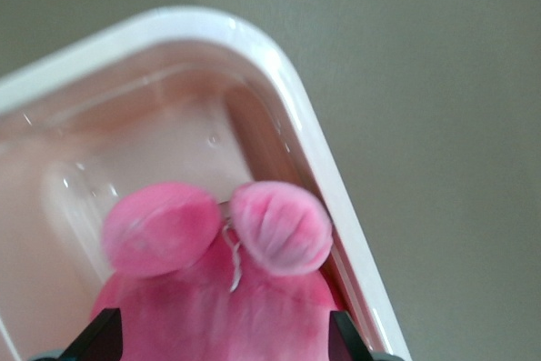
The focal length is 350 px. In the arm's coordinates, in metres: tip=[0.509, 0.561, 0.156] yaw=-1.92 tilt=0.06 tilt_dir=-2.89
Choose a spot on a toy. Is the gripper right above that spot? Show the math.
Toy: pixel (224, 345)
Spot straight below the gripper: (230, 295)
Error right in the image ≈ -0.003 m
Error up in the image ≈ -0.024 m
Image right, in the arm's axes = (cos(yaw), sin(yaw)) = (cos(-1.92), sin(-1.92)) = (-0.342, -0.940)
Image up, in the arm's axes = (-sin(yaw), cos(yaw)) = (0.940, -0.342)
Move = error right × image right + error up × image up = -0.003 × (-0.342, -0.940) + (-0.024) × (0.940, -0.342) = (-0.022, 0.011) m
Goal = tip + move = (0.509, 0.561) + (-0.022, 0.011) = (0.487, 0.572) m
Length of the move = √((-0.022)² + 0.011²) = 0.025 m
Lined up (within 0.02 m)? 0.025 ≥ 0.02, so no
